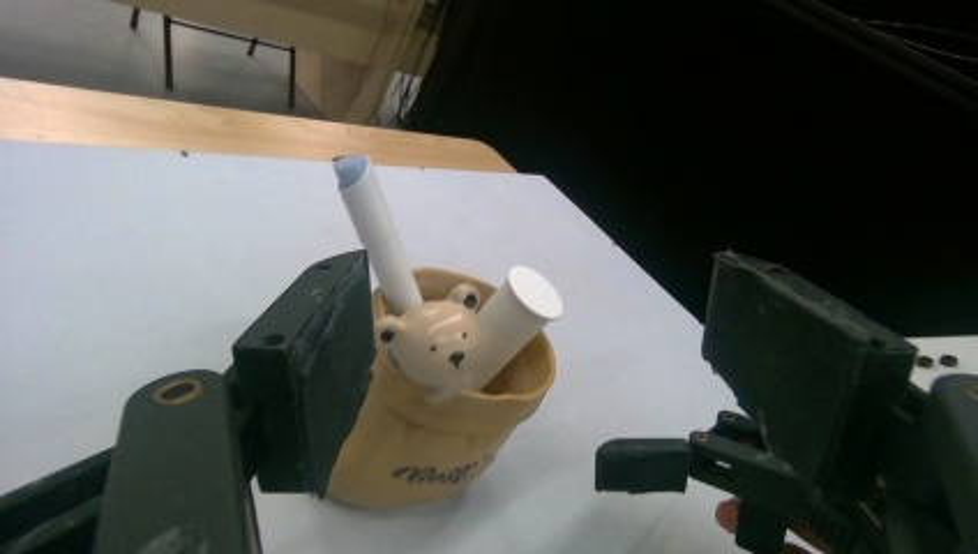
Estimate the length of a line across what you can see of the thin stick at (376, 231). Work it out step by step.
Physical size ≈ 1.3 cm
Opposite edges: (360, 238), (396, 224)
Size in the image = √((396 - 360)² + (238 - 224)²) = 39 px
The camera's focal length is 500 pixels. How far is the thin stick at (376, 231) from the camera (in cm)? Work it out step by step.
Depth = focal length · physical size / size in the image = 500 · 1.3 / 39 = 16.7 cm
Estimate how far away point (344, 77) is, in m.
1.860
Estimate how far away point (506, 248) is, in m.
0.429
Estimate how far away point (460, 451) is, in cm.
18.4
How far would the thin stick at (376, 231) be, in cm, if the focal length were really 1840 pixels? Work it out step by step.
Depth = focal length · physical size / size in the image = 1840 · 1.3 / 39 = 61.3 cm
